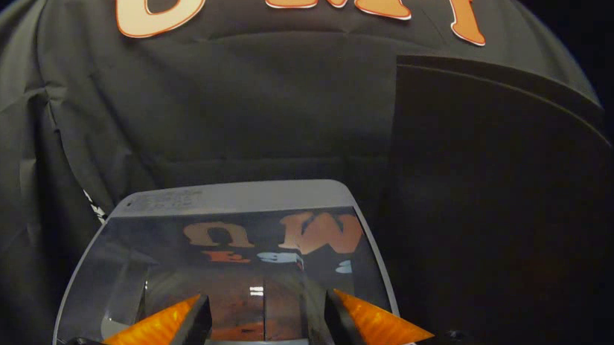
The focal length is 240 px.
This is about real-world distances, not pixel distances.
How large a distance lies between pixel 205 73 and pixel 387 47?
0.476m

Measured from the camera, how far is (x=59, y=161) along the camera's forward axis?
0.474 metres

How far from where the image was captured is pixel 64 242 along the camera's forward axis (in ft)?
1.612

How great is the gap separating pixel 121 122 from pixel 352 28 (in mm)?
732

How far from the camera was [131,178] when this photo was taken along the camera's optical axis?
0.685 meters

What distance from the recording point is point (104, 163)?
0.608 meters

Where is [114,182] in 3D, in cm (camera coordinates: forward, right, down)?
(64.9, -65.5, 1.6)

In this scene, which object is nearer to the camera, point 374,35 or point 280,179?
point 374,35

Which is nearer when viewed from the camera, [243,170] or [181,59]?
[181,59]

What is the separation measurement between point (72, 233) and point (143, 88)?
636 millimetres

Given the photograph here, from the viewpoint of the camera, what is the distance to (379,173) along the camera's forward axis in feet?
2.359

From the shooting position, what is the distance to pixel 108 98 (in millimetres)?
539

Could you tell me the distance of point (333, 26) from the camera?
19.85 inches

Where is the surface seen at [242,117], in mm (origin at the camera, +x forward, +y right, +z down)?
(615, -163, -172)

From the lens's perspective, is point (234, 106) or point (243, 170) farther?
point (243, 170)

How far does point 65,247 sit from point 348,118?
1053 mm

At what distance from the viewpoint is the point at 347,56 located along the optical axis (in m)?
0.547
